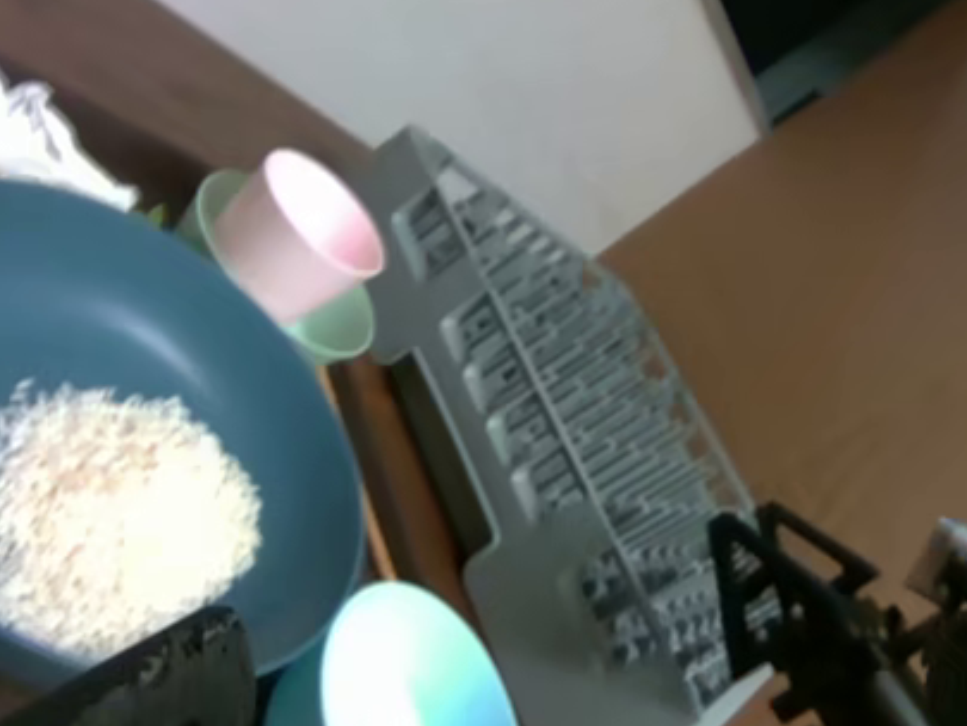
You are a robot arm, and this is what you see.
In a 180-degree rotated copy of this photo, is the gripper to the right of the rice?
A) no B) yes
A
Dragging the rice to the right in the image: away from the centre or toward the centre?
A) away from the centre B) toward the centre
B
